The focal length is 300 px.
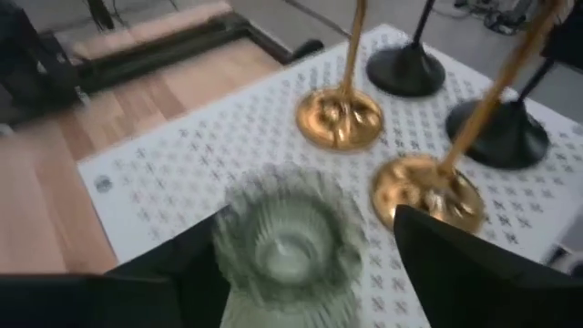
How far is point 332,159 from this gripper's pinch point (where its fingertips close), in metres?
0.099

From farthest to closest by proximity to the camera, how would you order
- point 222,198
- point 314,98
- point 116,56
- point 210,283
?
point 116,56
point 314,98
point 222,198
point 210,283

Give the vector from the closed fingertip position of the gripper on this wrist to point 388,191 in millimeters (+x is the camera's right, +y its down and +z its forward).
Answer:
(47, -3, 70)

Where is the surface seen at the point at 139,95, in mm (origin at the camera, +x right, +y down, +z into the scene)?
(-250, -116, 484)

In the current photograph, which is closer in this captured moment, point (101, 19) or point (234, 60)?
point (234, 60)

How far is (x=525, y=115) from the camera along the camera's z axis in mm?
202

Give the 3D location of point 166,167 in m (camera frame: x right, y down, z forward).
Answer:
(-0.085, 0.001, 0.199)

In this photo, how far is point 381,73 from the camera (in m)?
0.251

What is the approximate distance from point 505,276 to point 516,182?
0.172 m

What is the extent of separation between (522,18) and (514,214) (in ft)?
9.937

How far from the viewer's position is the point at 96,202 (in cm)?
18.2

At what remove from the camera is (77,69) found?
484mm

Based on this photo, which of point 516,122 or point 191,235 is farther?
point 516,122

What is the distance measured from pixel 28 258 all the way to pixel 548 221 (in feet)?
1.515

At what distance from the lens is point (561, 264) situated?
0.244 meters

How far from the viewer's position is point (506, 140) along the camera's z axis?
0.634ft

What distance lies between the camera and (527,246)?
166 mm

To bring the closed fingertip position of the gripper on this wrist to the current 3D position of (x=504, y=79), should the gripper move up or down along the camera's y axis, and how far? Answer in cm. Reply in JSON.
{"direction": "up", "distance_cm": 5.2}

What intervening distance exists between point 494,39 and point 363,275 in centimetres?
282.1

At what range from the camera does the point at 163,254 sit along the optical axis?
2.63 inches

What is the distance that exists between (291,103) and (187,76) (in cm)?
34.5

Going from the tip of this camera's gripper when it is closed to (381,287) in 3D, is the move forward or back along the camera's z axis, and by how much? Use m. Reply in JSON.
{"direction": "forward", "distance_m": 0.044}

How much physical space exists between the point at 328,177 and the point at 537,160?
143 mm

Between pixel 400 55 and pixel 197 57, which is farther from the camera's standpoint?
pixel 197 57

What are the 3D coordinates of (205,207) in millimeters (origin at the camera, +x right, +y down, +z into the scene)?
(-53, 25, 181)

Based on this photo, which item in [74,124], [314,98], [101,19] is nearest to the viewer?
[314,98]

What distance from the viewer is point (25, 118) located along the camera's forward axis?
1.417 ft
